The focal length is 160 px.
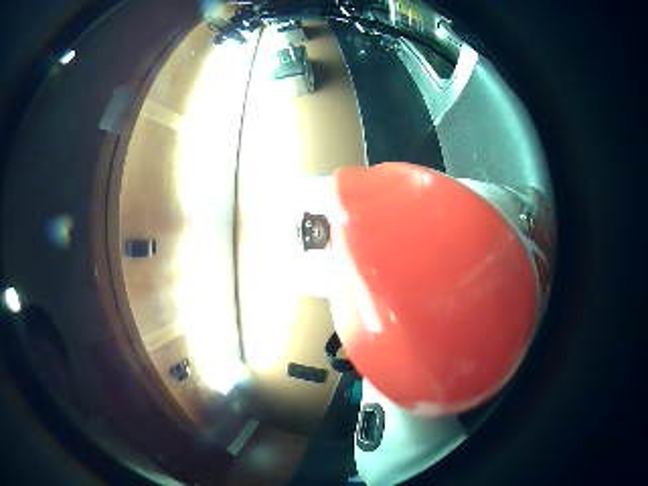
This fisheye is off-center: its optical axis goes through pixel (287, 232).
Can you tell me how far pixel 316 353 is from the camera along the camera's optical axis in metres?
0.38

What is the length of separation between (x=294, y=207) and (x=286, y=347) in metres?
0.41

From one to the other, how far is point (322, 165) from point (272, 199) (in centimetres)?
15.8

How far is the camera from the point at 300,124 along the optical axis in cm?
38.8

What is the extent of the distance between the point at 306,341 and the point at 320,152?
0.51 meters

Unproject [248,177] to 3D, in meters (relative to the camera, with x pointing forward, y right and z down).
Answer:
(0.449, -0.118, -0.166)

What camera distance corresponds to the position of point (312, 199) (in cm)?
37.1

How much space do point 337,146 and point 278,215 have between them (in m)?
0.23

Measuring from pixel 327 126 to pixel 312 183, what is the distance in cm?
16.7

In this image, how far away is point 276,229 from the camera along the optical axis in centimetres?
41.0

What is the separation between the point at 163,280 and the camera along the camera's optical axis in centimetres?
25.3

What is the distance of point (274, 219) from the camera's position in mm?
412

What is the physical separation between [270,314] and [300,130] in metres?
0.53

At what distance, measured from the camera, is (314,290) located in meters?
0.37

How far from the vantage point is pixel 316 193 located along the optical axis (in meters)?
0.37

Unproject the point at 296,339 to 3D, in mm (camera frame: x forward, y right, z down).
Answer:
(396, 26, 308)

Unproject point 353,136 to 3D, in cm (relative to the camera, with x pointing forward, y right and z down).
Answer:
(33.4, 16.3, -23.8)

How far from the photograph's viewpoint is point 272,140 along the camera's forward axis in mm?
423
